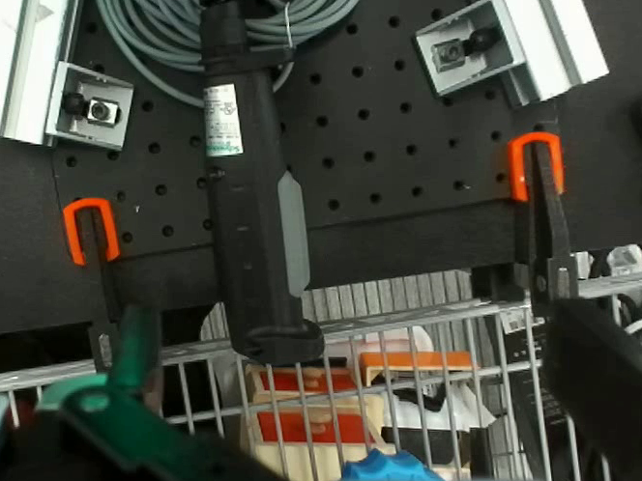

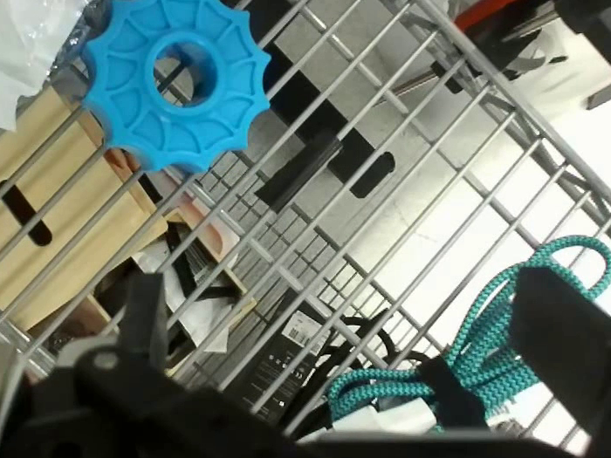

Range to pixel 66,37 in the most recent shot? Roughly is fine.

25 cm

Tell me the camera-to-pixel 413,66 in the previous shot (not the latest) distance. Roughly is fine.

44 cm

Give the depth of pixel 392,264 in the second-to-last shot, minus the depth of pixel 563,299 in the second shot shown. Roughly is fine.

31 cm

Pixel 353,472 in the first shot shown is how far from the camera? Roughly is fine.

50 cm

